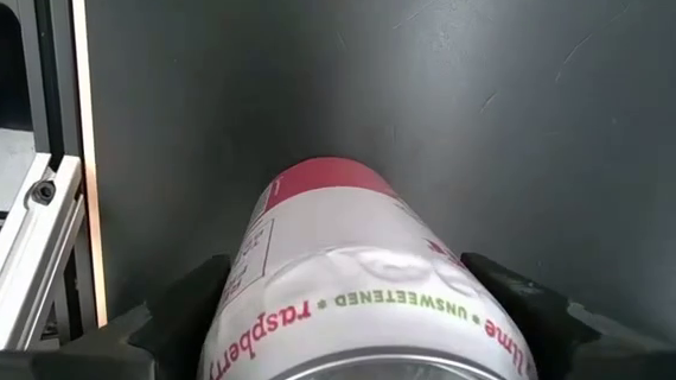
(1) gap between jaw tips and the red-and-white raspberry-flavoured can @ column 362, row 331?
Solution: 5.4 cm in a straight line.
